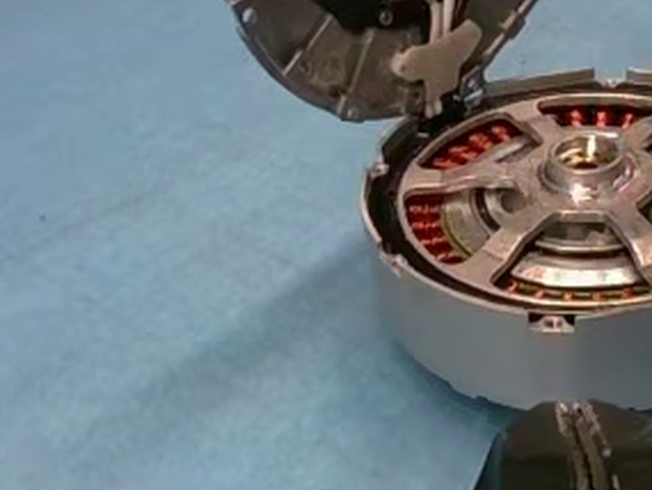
Operator: Is the surface at [380, 83] more in the foreground than the surface at [319, 166]?
(1) No (2) Yes
Robot: 2
Operator: Find out if the surface at [364, 296] is farther than 0.35 meters from the camera
(1) Yes (2) No
Robot: 2
Operator: How long would a straight line from the surface at [319, 166] to the surface at [364, 296] be?
(1) 0.05 meters (2) 0.03 meters (3) 0.01 meters
Robot: 1
Operator: quick q: the surface at [58, 90] under 0.2 meters from the cam?
(1) No (2) Yes
Robot: 1
Operator: Work out how far the surface at [58, 90] is from the surface at [481, 358].
(1) 0.04 meters (2) 0.09 meters (3) 0.18 meters
Robot: 3
Operator: Identify whichever of the surface at [481, 358] and the surface at [30, 115] lies farther from the camera.
(1) the surface at [30, 115] (2) the surface at [481, 358]
Robot: 1
Operator: Tell me the distance from the camera to the surface at [525, 360].
(1) 0.15 meters (2) 0.25 meters
Robot: 1
Operator: Checking: how far is the surface at [30, 115] from the surface at [525, 360]?
(1) 0.18 meters (2) 0.04 meters (3) 0.09 meters
Robot: 1
